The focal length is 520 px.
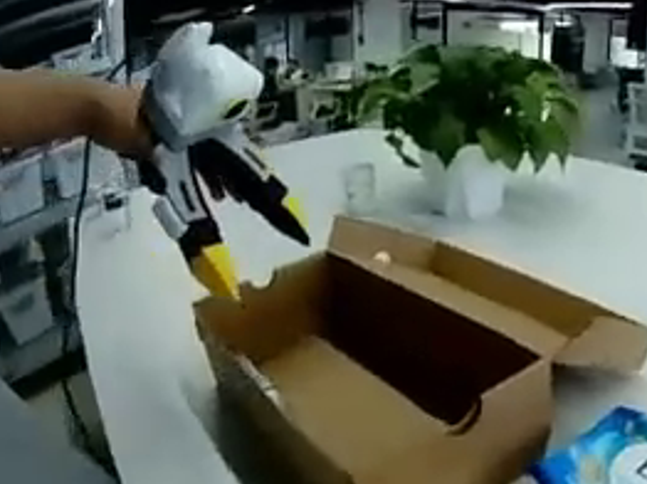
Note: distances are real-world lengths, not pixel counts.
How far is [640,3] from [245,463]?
6319 mm

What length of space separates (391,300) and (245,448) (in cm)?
17.8

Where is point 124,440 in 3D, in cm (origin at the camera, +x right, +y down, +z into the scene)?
(-20.4, 16.9, 45.2)

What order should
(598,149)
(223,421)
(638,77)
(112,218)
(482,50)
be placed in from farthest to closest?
(638,77), (598,149), (112,218), (482,50), (223,421)

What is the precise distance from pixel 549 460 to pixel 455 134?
1.777 ft

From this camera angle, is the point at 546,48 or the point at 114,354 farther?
the point at 546,48

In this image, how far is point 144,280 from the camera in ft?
2.746

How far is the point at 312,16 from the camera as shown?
6.418 meters

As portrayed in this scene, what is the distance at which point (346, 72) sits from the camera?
6.410 metres

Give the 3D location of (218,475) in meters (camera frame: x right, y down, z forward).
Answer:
(-0.095, 0.176, 0.386)

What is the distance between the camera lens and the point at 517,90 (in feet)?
2.383

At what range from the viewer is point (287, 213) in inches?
17.34

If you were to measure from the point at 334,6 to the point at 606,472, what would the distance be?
270.04 inches

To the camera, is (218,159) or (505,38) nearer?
(218,159)

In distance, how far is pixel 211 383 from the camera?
513mm

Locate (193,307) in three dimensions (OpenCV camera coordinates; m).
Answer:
(-0.124, 0.055, 0.479)

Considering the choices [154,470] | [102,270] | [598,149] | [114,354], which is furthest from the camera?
[598,149]

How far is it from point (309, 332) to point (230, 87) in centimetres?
28.4

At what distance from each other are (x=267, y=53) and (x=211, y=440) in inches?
263.03

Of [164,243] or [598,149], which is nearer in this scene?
[164,243]

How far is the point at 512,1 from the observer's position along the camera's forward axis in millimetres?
5613

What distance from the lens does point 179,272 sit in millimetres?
836

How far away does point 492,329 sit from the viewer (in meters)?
0.343
